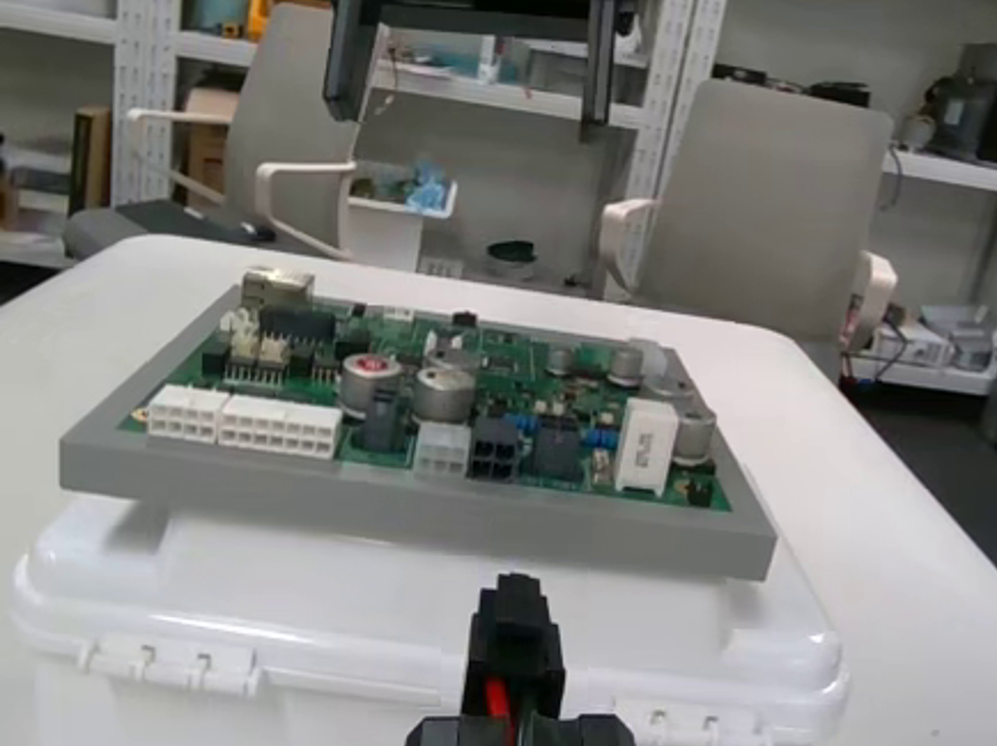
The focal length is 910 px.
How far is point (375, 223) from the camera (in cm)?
250.6
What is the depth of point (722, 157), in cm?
194.2
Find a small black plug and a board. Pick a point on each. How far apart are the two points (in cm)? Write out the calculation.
Small black plug: pixel (518, 634), depth ≈ 12.5 cm
Board: pixel (439, 412), depth ≈ 27.4 cm
Gap in the image plane ≈ 3.4 cm
Depth gap = 27.4 − 12.5 = 14.9 cm
Straight-line distance = √(gap in the image plane² + depth gap²) = √(3.4² + 14.9²) = 15.3 cm
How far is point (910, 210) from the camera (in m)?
3.177
